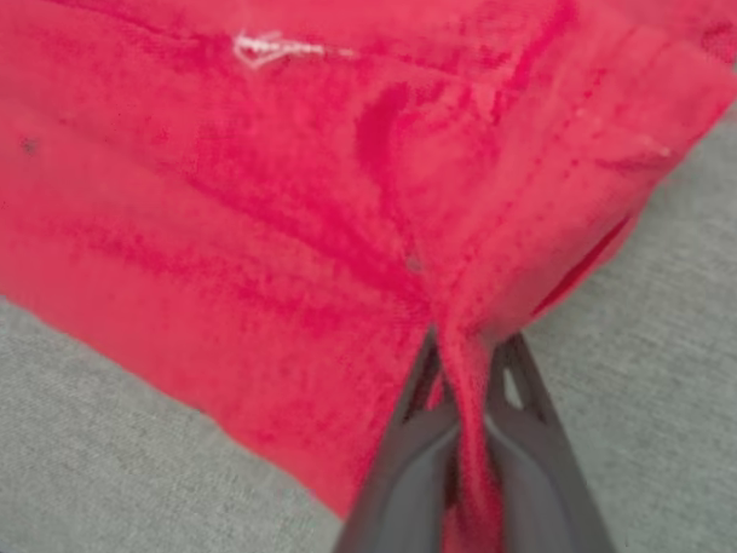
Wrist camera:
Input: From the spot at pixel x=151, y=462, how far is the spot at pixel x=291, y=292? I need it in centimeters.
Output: I get 6.0 centimeters.
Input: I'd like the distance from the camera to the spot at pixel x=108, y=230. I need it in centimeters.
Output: Its depth is about 16.2 centimeters.
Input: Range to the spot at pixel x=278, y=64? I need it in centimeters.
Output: The depth is 14.8 centimeters.
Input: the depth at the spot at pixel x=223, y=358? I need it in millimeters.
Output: Around 154 millimeters.
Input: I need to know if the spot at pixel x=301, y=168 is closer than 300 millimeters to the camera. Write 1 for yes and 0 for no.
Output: 1
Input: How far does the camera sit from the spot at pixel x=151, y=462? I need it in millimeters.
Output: Somewhere near 163 millimeters.
